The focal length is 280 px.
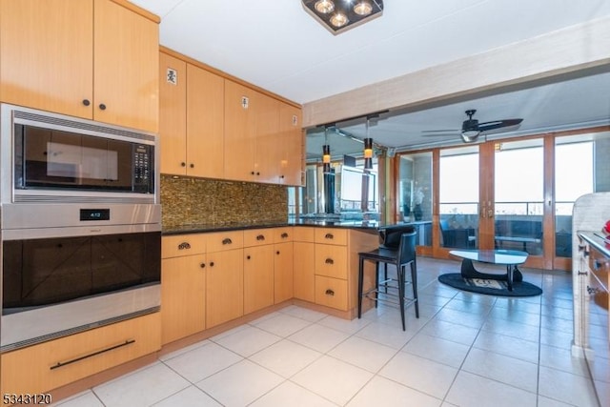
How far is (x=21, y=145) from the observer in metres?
1.47

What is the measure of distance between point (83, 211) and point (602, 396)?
3.01m

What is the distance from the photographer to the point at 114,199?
180 cm

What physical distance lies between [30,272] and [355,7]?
8.07 ft

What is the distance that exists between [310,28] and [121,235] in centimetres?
202

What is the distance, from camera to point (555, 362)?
2023mm

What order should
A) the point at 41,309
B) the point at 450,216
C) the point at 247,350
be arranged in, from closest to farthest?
the point at 41,309 < the point at 247,350 < the point at 450,216

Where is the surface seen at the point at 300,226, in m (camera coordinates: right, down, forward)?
(-0.05, 0.26, 3.15)

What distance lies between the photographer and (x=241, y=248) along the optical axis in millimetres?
2662

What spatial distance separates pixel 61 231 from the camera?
1.59 m

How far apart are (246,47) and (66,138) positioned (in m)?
1.53

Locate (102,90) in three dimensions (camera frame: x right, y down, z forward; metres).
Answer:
(-1.28, -0.72, 1.78)

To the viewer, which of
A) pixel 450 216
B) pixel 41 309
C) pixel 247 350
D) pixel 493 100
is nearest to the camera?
pixel 41 309

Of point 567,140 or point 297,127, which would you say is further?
point 567,140

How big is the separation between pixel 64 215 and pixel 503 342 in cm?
331

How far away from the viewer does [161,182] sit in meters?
2.60

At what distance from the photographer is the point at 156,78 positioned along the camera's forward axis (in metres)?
2.03

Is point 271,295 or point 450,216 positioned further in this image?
point 450,216

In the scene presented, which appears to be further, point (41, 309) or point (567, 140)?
point (567, 140)

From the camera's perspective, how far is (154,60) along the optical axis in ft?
6.63

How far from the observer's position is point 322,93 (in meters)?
3.47

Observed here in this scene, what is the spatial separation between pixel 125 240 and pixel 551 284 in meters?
5.35

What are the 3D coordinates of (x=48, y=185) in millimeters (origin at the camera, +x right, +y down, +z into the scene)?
(-1430, -101, 1565)
